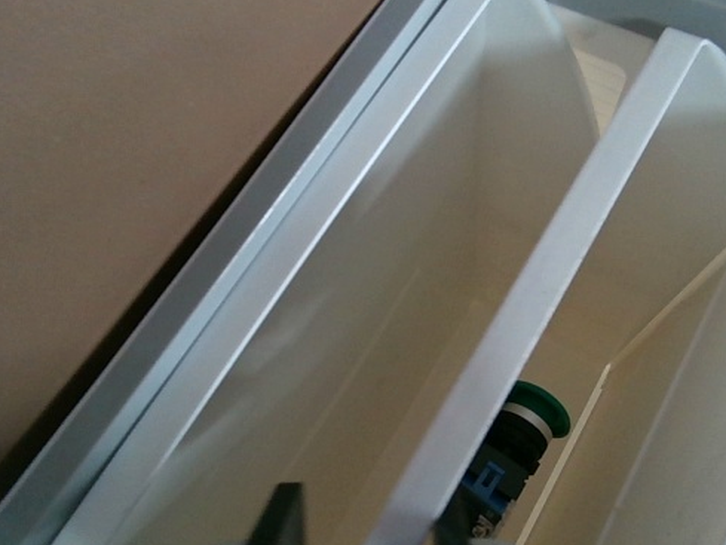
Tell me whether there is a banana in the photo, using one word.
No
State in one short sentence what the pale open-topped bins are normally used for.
They are normally used for storing and sorting small items or parts.
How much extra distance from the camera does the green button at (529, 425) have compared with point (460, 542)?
Roughly 5.0 in
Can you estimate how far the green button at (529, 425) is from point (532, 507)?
Roughly 6.0 in
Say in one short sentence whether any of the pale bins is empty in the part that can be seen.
Yes, the visible part of the middle bin is empty.
